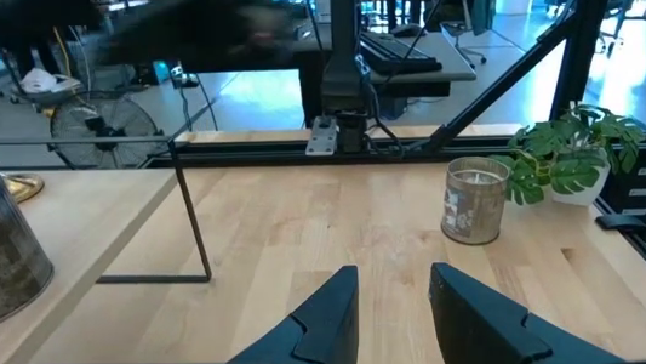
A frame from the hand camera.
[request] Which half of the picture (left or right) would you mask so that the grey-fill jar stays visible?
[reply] left
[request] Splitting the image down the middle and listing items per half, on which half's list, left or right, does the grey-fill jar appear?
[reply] right
